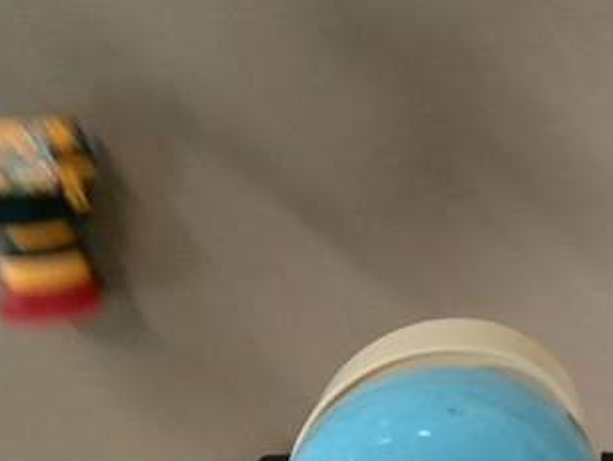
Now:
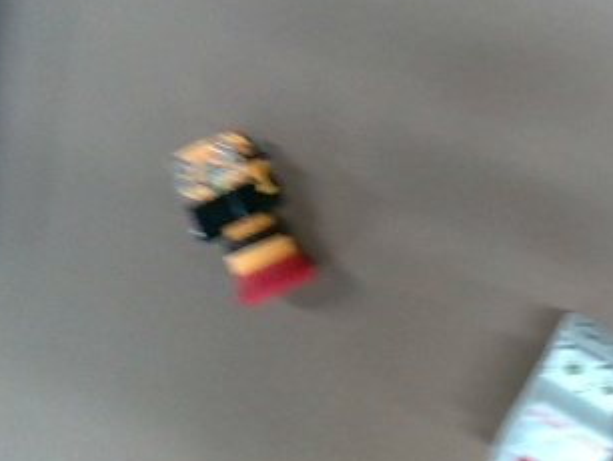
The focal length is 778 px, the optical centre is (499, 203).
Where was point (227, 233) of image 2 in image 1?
[11, 233]
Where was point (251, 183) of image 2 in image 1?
[57, 193]
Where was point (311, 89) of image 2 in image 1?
[169, 108]
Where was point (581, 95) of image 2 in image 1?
[459, 240]
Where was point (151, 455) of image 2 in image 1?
out of view
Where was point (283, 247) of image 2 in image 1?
[73, 270]
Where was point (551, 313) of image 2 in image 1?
hidden
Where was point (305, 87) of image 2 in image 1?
[163, 103]
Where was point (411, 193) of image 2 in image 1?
[240, 262]
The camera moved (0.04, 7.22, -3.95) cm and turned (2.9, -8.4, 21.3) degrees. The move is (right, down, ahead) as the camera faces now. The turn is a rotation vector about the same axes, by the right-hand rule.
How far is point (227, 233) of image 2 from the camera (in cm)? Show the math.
Match in image 1: (11, 233)
Lens distortion: small
Without the rotation = (11, 233) rotated by (-2.9, 8.4, -21.3) degrees = (199, 412)
Disparity in y = 412 - 233 = 179 px
Pixels from centre = 412 - 203 = 209 px
Depth = (focal length · move down - pixels from centre · move ahead) / disparity = (778 · 7.22 - 209 · (-3.95)) / 179 = (5617.16 - (-825.55)) / 179 = 6442.71 / 179 = 36.0 cm
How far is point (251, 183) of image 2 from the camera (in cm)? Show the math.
Match in image 1: (57, 193)
Lens distortion: small
Without the rotation = (57, 193) rotated by (-2.9, 8.4, -21.3) degrees = (224, 362)
Disparity in y = 362 - 183 = 179 px
Pixels from centre = 362 - 203 = 159 px
Depth = (focal length · move down - pixels from centre · move ahead) / disparity = (778 · 7.22 - 159 · (-3.95)) / 179 = (5617.16 - (-628.05)) / 179 = 6245.21 / 179 = 34.9 cm
